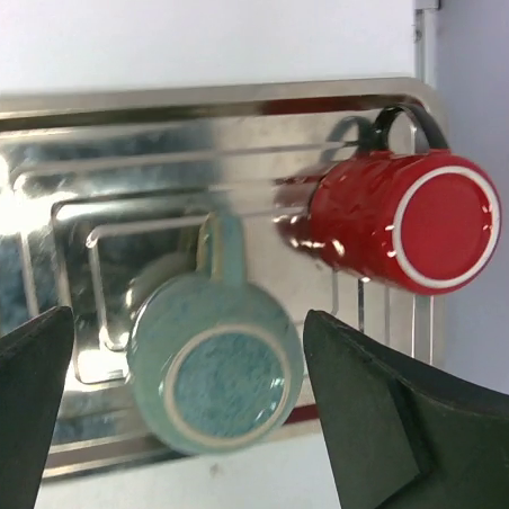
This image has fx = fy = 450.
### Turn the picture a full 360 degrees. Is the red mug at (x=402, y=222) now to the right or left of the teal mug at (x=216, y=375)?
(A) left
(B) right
(B) right

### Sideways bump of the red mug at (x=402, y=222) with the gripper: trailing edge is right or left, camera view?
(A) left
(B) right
(A) left

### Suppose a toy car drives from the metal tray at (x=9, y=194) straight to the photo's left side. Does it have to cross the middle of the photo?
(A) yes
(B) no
(B) no

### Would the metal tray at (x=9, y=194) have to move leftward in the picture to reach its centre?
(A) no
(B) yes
(A) no

